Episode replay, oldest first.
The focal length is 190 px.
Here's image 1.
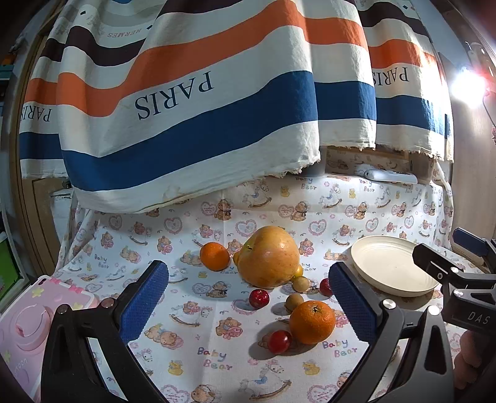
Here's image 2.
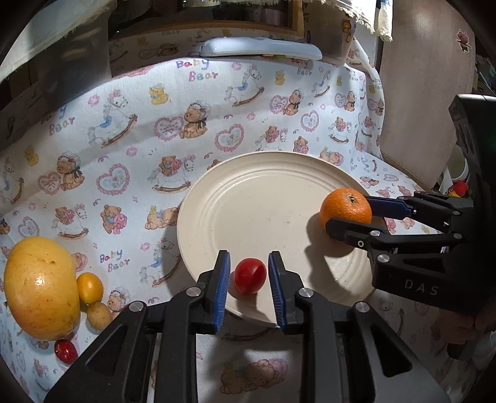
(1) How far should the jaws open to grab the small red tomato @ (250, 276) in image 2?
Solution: 2.4cm
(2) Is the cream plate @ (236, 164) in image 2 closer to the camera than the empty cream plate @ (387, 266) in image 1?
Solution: yes
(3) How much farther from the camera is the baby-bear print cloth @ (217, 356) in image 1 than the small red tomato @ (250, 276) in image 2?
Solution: 2.2cm
